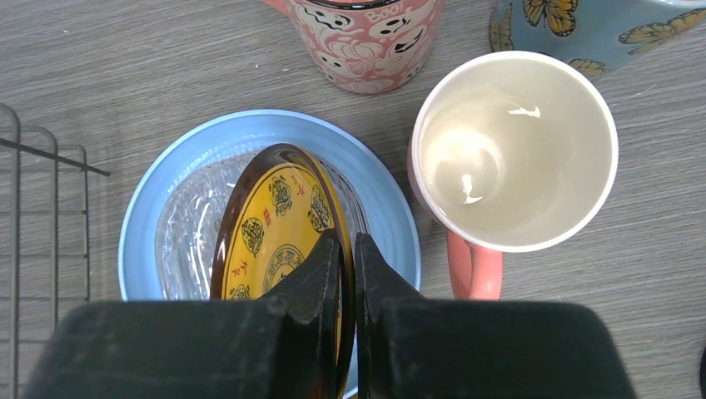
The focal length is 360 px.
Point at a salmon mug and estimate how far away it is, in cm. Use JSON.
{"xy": [513, 153], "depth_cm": 22.1}
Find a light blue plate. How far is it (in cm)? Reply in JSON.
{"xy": [246, 130], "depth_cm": 23.7}
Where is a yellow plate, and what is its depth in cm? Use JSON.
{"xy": [283, 208], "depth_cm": 17.7}
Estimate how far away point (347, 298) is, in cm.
10.6
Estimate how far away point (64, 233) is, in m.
0.27
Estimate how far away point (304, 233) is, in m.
0.17
